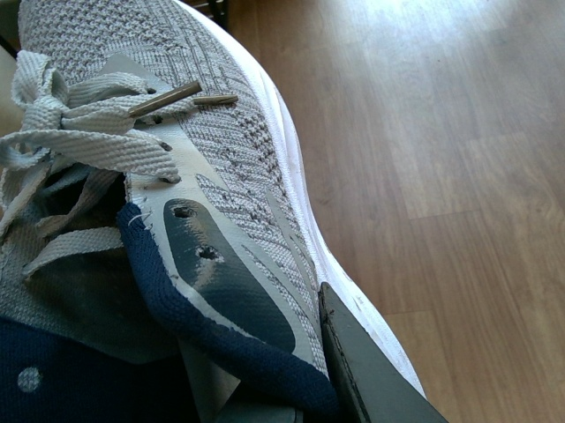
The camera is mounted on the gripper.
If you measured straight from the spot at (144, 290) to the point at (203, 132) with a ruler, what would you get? 0.052 m.
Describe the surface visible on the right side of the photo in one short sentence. It is a brown floor with a wood-plank look.
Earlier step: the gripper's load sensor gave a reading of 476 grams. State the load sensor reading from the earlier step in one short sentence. The load sensor reading was 476 grams.
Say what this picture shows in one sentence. A close-up of a grey knitted lace-up shoe with a white sole and navy lining, with dark gripper parts at the bottom edge and a wood-look floor beside it.
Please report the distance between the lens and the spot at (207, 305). 0.060 m.
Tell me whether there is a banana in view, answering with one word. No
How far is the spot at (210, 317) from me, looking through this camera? 0.059 m.
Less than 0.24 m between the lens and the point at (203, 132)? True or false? True.
